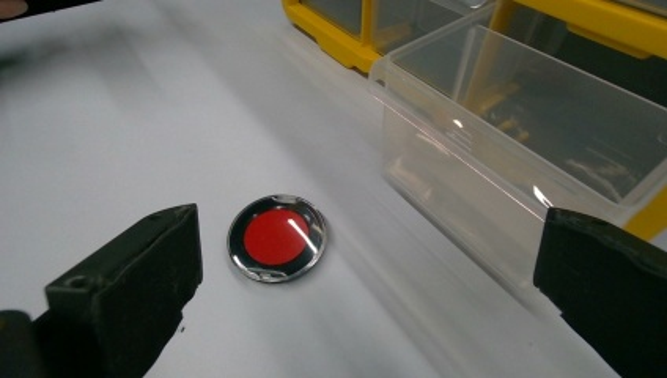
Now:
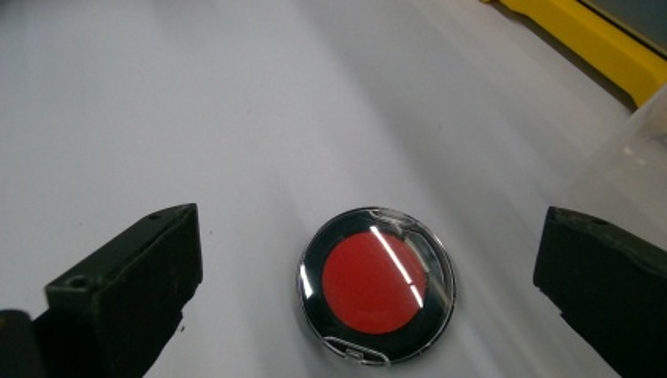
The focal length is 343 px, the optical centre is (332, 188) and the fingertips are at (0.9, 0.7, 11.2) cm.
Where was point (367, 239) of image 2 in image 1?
[271, 214]
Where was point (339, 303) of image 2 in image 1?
[255, 252]
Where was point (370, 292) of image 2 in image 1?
[274, 242]
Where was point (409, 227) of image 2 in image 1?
[298, 203]
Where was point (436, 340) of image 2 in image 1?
[317, 263]
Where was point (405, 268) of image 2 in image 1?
[296, 227]
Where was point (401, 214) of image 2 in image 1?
[293, 197]
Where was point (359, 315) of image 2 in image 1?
[268, 255]
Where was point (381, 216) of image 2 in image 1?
[280, 199]
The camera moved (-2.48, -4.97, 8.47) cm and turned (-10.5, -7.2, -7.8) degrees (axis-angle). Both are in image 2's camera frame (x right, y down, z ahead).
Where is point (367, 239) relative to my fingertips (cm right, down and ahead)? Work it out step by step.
Same point in image 1: (271, 214)
Lens distortion: small
Corrected for the turn = (271, 214) rotated by (10.5, 7.2, 7.8) degrees = (316, 146)
Parallax in y = 146 - 239 = -93 px
Pixels from centre = 146 - 188 = -42 px
Depth = (focal length * move down - pixels from centre * move ahead) / parallax = (343 * (-4.97) - (-42) * 8.47) / (-93) = (-1704.71 - (-355.74)) / (-93) = -1348.97 / (-93) = 14.5 cm
Right of the camera = (x - centre x) * depth / focal length = (367 - 332) * 14.5 / 343 = 1.5 cm
Down from the camera = (y - centre y) * depth / focal length = (239 - 188) * 14.5 / 343 = 2.2 cm
From the fingertips = (right, down, depth) - fingertips = (1.5, 2.2, 14.5) - (0.9, 0.7, 11.2) = (0.6, 1.5, 3.3) cm
Is that point where the fingertips would close? no
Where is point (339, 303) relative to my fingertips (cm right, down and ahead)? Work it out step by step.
Same point in image 1: (255, 252)
Lens distortion: small
Corrected for the turn = (255, 252) rotated by (10.5, 7.2, 7.8) degrees = (297, 180)
Parallax in y = 180 - 303 = -123 px
Pixels from centre = 180 - 188 = -8 px
Depth = (focal length * move down - pixels from centre * move ahead) / parallax = (343 * (-4.97) - (-8) * 8.47) / (-123) = (-1704.71 - (-67.76)) / (-123) = -1636.95 / (-123) = 13.3 cm
Right of the camera = (x - centre x) * depth / focal length = (339 - 332) * 13.3 / 343 = 0.3 cm
Down from the camera = (y - centre y) * depth / focal length = (303 - 188) * 13.3 / 343 = 4.5 cm
From the fingertips = (right, down, depth) - fingertips = (0.3, 4.5, 13.3) - (0.9, 0.7, 11.2) = (-0.6, 3.8, 2.1) cm
Is that point where the fingertips would close? no
